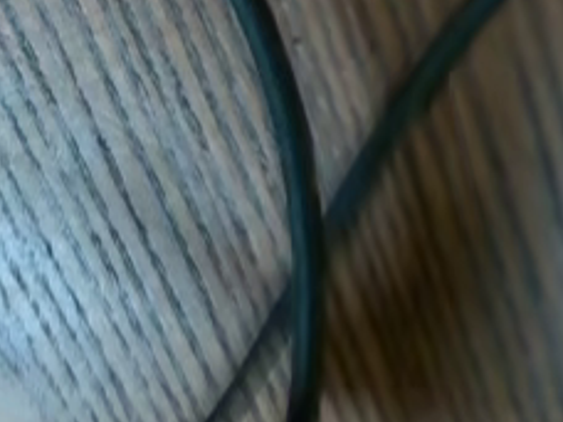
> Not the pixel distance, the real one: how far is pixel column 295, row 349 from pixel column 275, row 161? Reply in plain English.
Between pixel column 295, row 349 and pixel column 275, row 161, the distance is 2.5 cm.
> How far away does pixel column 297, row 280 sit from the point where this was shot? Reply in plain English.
The camera depth at pixel column 297, row 280 is 10.2 cm.
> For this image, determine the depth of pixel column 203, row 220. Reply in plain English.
The estimated depth of pixel column 203, row 220 from the camera is 10.1 cm.
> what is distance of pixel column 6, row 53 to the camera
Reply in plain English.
The z-distance from the camera to pixel column 6, row 53 is 9.6 cm.
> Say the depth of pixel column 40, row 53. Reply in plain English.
The distance between the lens and pixel column 40, row 53 is 9.5 cm.
